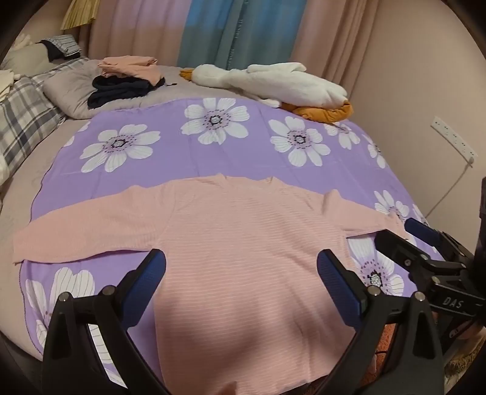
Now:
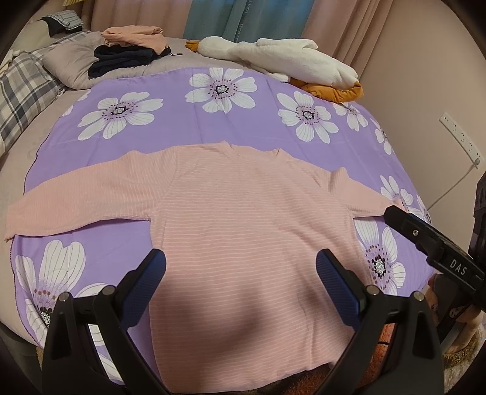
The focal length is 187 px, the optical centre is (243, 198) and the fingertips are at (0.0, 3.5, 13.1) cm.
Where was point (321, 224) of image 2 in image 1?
[314, 247]
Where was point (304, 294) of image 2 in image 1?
[299, 313]
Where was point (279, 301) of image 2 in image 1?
[275, 320]
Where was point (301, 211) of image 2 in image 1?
[294, 236]
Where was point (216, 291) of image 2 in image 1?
[215, 313]
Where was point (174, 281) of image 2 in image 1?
[178, 306]
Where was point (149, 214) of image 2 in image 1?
[152, 246]
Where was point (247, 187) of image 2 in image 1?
[242, 217]
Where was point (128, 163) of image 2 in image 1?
[130, 197]
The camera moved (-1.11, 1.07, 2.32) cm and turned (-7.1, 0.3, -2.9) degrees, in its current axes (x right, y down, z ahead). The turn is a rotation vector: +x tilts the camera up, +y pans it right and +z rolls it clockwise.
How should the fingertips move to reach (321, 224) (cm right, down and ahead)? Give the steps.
Same point in image 1: (314, 247)
Lens distortion: small
Without the rotation = (314, 247) rotated by (7.1, -0.3, 2.9) degrees = (309, 226)
Shift in x = 309 - 321 = -12 px
Pixels from centre = 309 - 243 = 66 px
Depth = (focal length · move right - pixels from centre · move ahead) / shift = (187 · (-1.11) - 66 · 2.32) / (-12) = (-207.57 - 153.12) / (-12) = -360.69 / (-12) = 30.1 cm
Right of the camera ≈ 13.5 cm
Down from the camera ≈ 4.5 cm
Offset = (right, down, depth) - fingertips = (13.5, 4.5, 30.1) - (0.0, 3.5, 13.1) = (13.5, 1.0, 17.0) cm
Would closing now pinch that exact spot? no
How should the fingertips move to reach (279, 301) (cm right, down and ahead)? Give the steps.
Same point in image 1: (275, 320)
Lens distortion: large, but it mostly cancels out here
Without the rotation = (275, 320) rotated by (7.1, -0.3, 2.9) degrees = (267, 291)
Shift in x = 267 - 279 = -12 px
Pixels from centre = 267 - 243 = 24 px
Depth = (focal length · move right - pixels from centre · move ahead) / shift = (187 · (-1.11) - 24 · 2.32) / (-12) = (-207.57 - 55.68) / (-12) = -263.25 / (-12) = 21.9 cm
Right of the camera ≈ 4.8 cm
Down from the camera ≈ 13.6 cm
Offset = (right, down, depth) - fingertips = (4.8, 13.6, 21.9) - (0.0, 3.5, 13.1) = (4.8, 10.1, 8.8) cm
Would closing now pinch that exact spot? no
